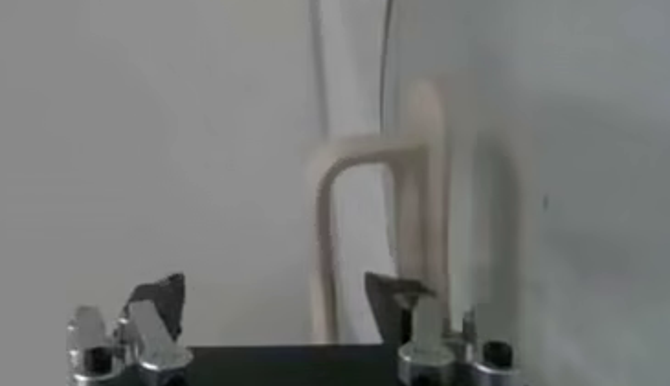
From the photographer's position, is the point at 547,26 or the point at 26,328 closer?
the point at 547,26

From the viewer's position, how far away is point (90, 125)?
54.2 centimetres

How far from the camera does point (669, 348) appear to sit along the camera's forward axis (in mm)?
155

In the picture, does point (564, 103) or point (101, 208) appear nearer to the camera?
point (564, 103)

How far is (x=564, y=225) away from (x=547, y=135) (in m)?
0.03

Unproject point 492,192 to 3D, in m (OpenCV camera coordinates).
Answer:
(0.063, -0.001, 0.257)

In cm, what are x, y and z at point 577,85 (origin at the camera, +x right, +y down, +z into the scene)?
(6.5, -3.0, 17.3)

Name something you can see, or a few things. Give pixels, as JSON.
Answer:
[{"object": "handle", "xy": [382, 217]}]

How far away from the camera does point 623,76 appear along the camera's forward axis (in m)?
0.15

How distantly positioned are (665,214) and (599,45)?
0.147ft

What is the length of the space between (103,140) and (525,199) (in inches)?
17.40

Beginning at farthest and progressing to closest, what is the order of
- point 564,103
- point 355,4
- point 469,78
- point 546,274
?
point 355,4 > point 469,78 > point 546,274 > point 564,103

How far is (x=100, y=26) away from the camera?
0.52 meters

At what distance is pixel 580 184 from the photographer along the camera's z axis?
17.9 centimetres

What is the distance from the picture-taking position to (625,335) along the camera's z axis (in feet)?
0.56

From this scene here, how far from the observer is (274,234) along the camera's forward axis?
600mm

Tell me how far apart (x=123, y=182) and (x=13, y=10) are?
0.19 metres

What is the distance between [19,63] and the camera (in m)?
0.51
